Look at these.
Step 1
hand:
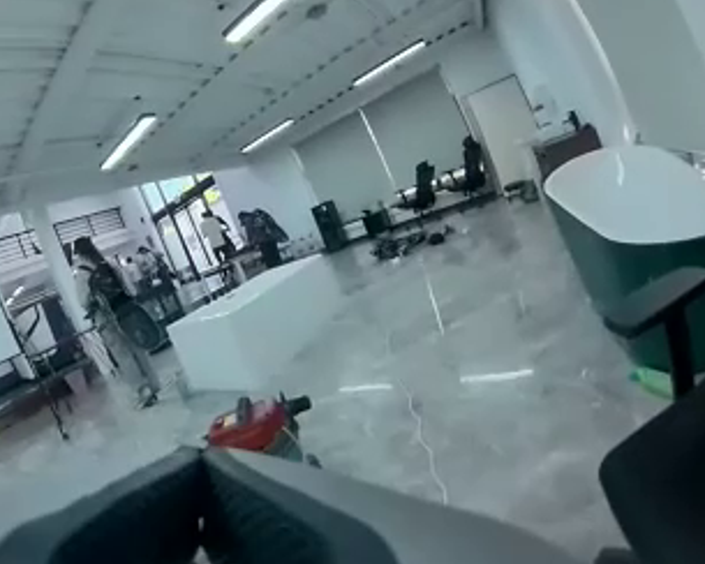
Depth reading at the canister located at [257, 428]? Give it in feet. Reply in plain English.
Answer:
The depth of the canister located at [257, 428] is 3.3 ft.
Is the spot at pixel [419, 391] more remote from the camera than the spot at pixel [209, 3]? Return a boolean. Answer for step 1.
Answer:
False
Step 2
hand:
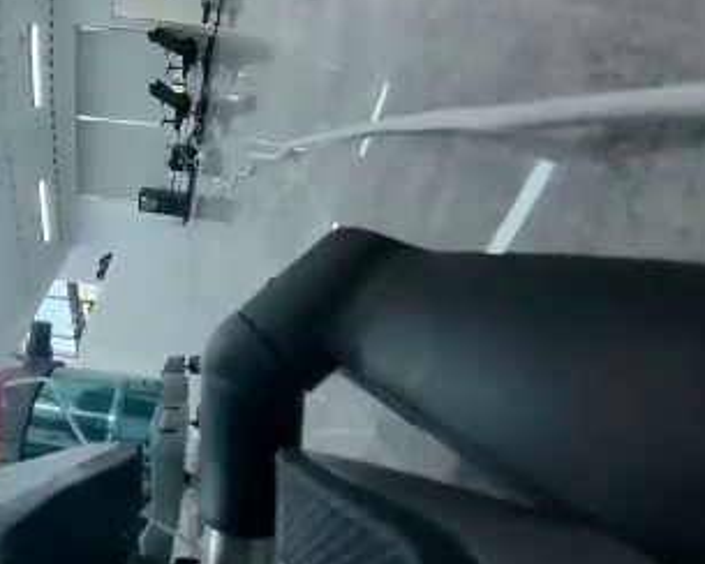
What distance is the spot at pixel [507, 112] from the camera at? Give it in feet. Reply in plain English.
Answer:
The z-distance from the camera to the spot at pixel [507, 112] is 0.4 ft.
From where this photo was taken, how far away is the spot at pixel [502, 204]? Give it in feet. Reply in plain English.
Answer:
The camera is separated from the spot at pixel [502, 204] by 0.4 ft.
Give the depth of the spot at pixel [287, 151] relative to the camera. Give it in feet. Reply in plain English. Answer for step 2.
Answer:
Looking through the camera, the spot at pixel [287, 151] is about 1.1 ft away.
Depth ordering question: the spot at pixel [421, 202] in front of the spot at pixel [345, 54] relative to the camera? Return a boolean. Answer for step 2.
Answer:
True
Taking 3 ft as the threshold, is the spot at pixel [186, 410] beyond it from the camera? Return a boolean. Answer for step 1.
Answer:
True
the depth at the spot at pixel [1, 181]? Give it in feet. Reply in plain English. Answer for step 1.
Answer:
The spot at pixel [1, 181] is at a depth of 7.7 ft.
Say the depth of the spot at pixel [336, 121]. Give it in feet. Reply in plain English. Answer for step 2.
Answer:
Along the camera's viewing axis, the spot at pixel [336, 121] is 0.8 ft out.
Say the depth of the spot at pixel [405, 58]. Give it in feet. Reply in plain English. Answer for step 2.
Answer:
Measured from the camera, the spot at pixel [405, 58] is 0.6 ft away.
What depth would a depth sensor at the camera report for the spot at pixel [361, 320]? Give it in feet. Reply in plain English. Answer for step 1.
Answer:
The spot at pixel [361, 320] has a depth from the camera of 9.7 ft.
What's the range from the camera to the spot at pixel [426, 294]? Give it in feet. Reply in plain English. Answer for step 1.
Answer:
Measured from the camera, the spot at pixel [426, 294] is 9.9 ft away.
